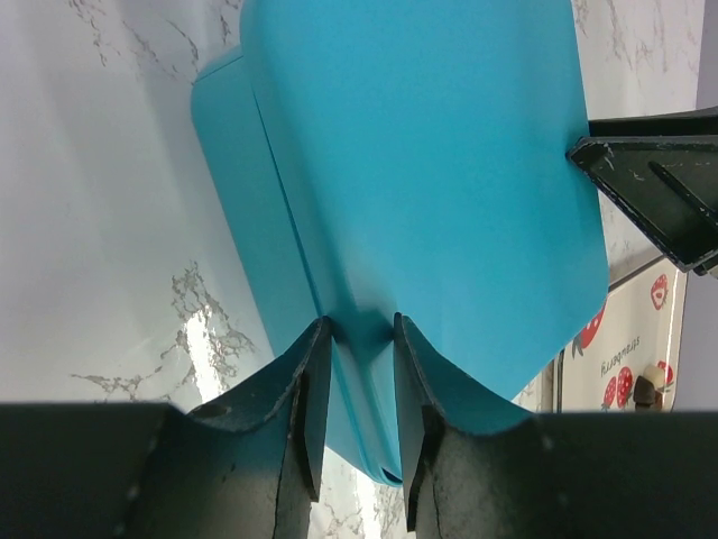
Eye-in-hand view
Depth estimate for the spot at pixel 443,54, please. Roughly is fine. 0.16 m.
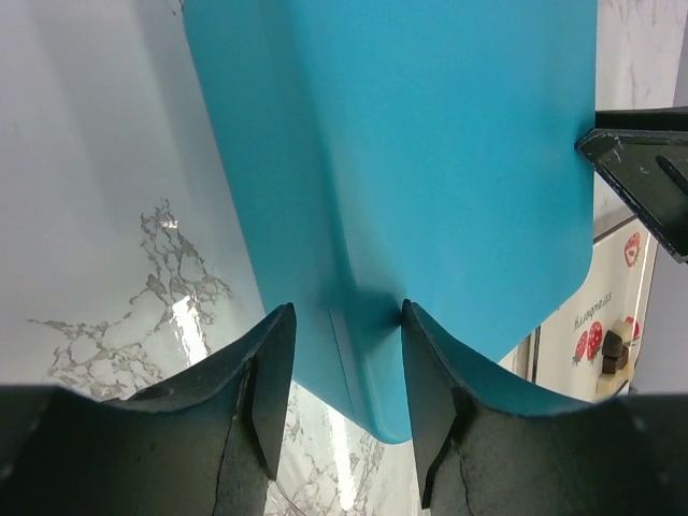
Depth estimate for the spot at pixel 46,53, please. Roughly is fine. 0.12 m.
